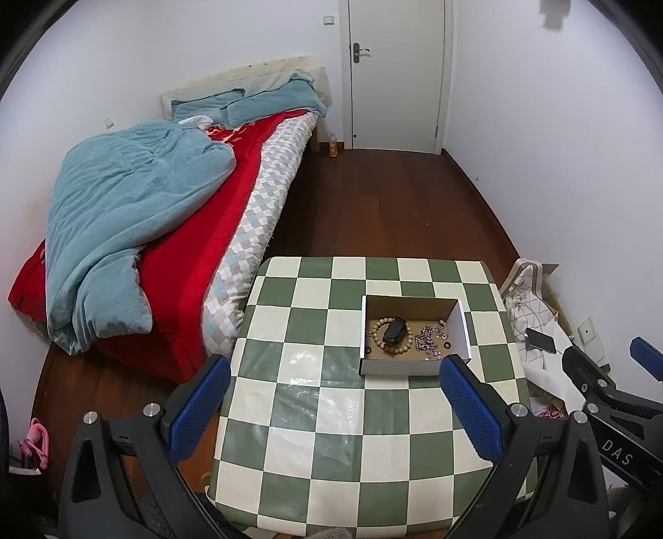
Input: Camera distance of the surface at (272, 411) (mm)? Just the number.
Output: 379
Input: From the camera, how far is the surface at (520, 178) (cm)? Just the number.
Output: 102.0
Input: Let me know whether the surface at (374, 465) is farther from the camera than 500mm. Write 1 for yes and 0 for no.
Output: 0
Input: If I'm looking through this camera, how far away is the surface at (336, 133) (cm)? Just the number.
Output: 206.8
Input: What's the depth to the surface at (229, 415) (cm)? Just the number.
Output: 36.9
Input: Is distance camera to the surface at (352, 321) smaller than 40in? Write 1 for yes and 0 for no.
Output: 1
